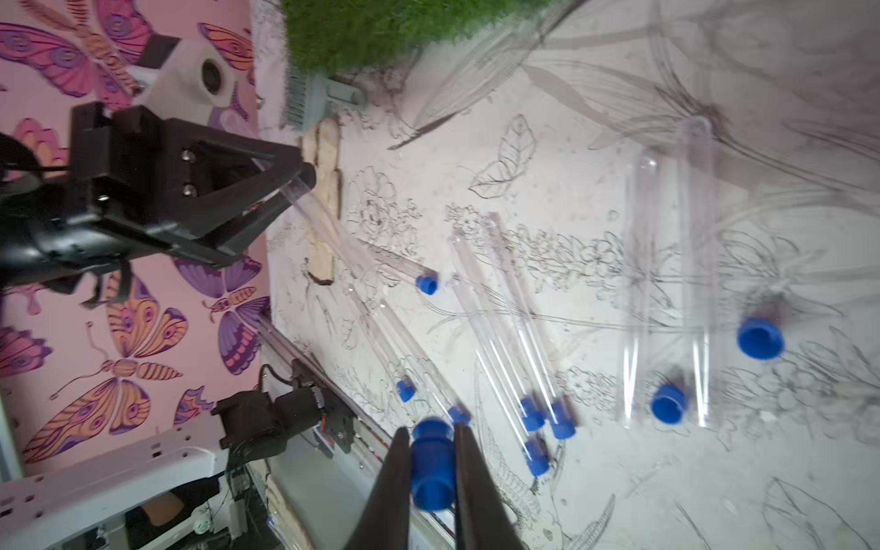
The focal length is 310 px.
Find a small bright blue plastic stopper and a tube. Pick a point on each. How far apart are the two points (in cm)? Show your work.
Small bright blue plastic stopper: pixel (670, 399), depth: about 16.7 cm
Tube: pixel (542, 371), depth: about 23.8 cm
Difference across the image: about 4.5 cm
Depth difference = 23.8 - 16.7 = 7.1 cm
Total distance = sqrt(difference across the image^2 + depth difference^2) = sqrt(4.5^2 + 7.1^2) = 8.4 cm
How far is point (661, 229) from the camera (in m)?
0.175
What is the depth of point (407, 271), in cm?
33.3
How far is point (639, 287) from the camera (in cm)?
18.5
